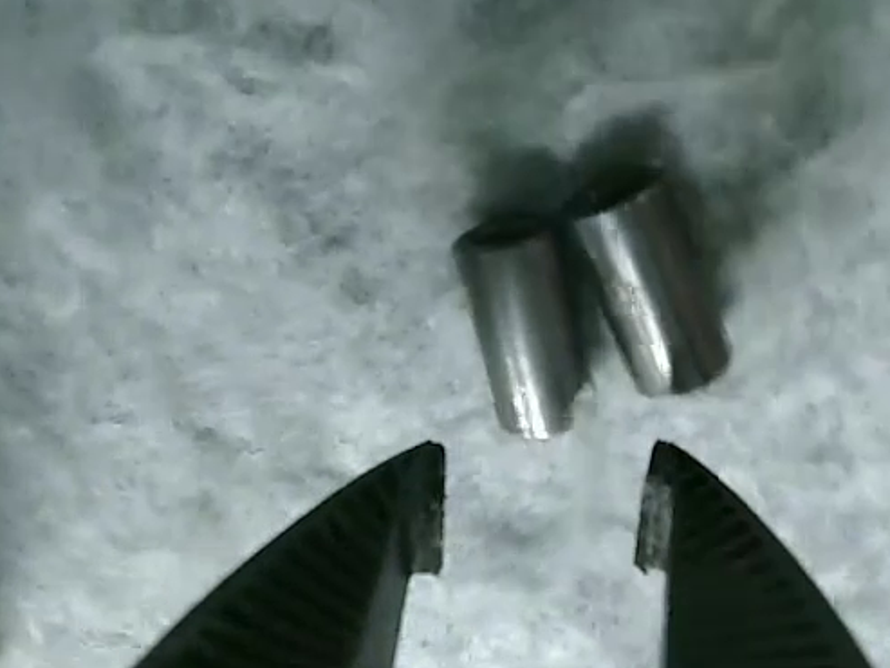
real length of the grey metal sleeve at (509, 260)? Answer in centimetres. A rough figure will do. Answer in JSON.
Answer:
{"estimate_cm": 4}
Check whether the grey metal sleeve at (509, 260) measures more than 2.8 cm from side to side. Answer in JSON.
Answer:
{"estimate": false}
